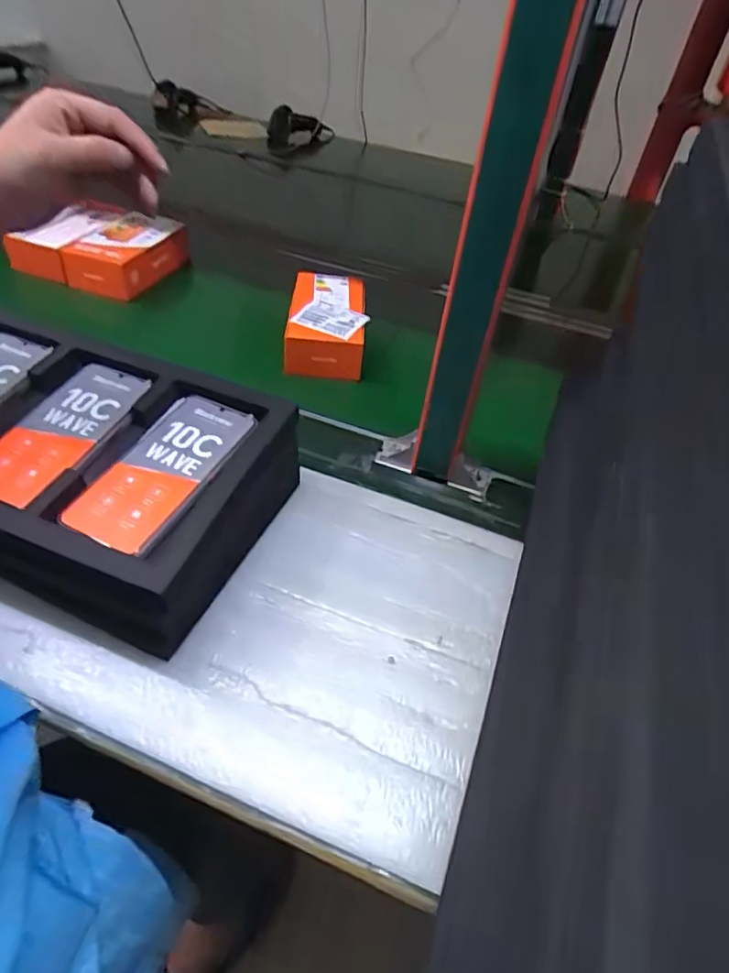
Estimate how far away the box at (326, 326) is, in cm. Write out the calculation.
Edges: (326, 274), (326, 379)
Real size parallel to the image plane ≈ 14.6 cm
Size in the image = 379 − 274 = 105 px
Focal length ≈ 570 px
Distance from the camera = focal length × real size / size in the image = 570 × 14.6 / 105 = 79.3 cm
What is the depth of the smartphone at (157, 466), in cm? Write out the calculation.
Edges: (97, 543), (232, 408)
Real size parallel to the image plane ≈ 16.3 cm
Size in the image = √((232 − 97)² + (543 − 408)²) = 191 px
Distance from the camera = focal length × real size / size in the image = 570 × 16.3 / 191 = 48.6 cm
